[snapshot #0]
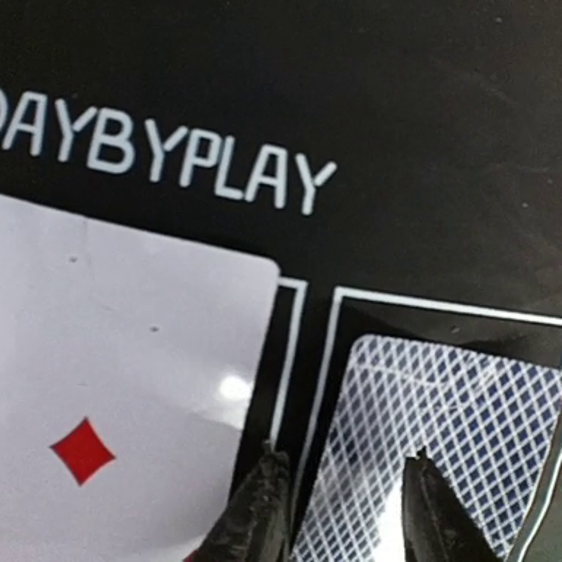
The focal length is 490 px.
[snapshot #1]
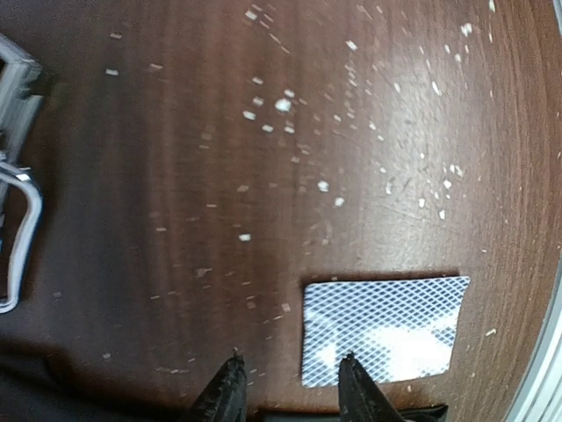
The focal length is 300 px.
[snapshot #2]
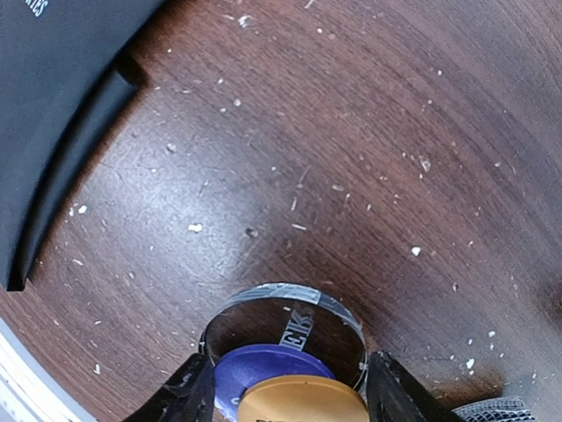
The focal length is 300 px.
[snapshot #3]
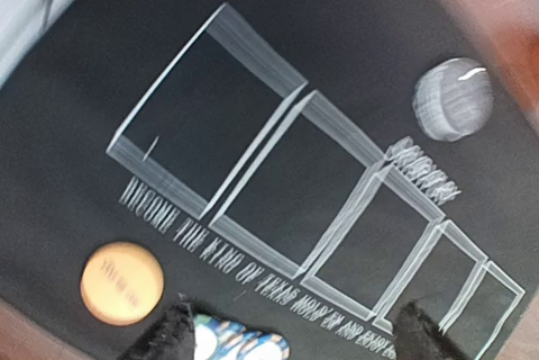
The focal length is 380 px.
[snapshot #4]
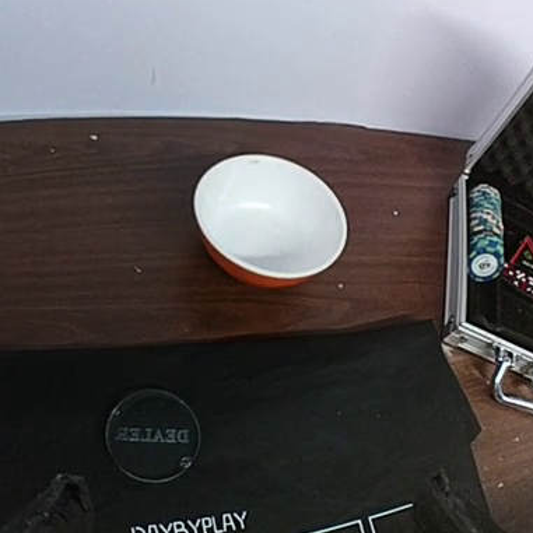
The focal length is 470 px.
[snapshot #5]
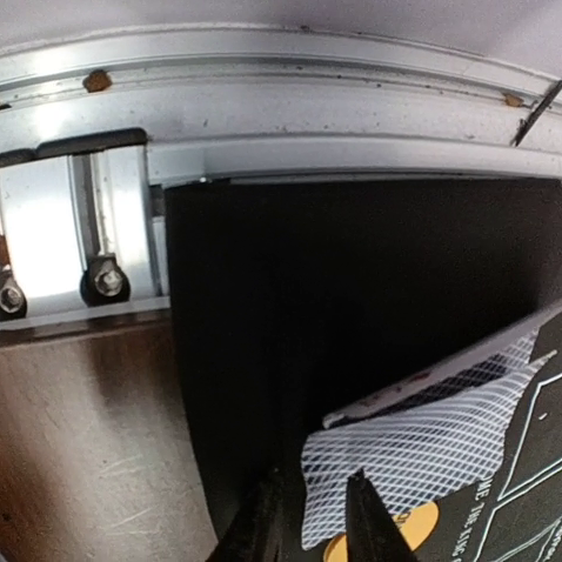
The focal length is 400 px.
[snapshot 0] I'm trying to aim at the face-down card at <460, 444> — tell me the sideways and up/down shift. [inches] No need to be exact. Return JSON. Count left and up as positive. {"left_in": -1, "up_in": 0}
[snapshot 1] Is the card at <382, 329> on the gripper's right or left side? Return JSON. {"value": "right"}
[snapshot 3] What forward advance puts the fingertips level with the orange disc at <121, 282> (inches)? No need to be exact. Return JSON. {"value_in": 3}
